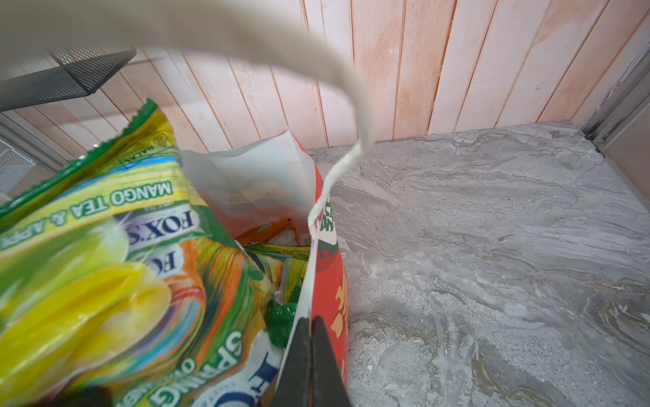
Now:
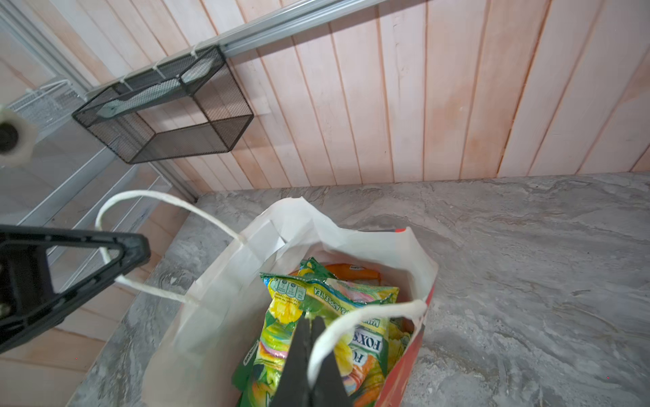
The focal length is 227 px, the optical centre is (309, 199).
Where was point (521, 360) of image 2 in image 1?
[457, 315]
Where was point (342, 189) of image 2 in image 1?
hidden
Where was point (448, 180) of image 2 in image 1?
[383, 141]
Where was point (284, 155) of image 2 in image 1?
[196, 118]
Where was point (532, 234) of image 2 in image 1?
[461, 186]
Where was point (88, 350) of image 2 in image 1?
out of view
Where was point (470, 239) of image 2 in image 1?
[405, 198]
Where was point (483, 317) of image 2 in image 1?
[421, 277]
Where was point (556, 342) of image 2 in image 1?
[486, 290]
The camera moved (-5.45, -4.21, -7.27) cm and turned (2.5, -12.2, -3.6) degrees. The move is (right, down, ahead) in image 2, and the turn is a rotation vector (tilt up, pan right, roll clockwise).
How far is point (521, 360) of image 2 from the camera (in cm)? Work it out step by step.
Same point in image 1: (457, 315)
Lens distortion: small, but non-square pixels can throw off triangulation
Depth by eye ≈ 30.6 cm
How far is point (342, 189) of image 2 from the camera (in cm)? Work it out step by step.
Same point in image 1: hidden, so can't triangulate
Depth by eye ≈ 60.6 cm
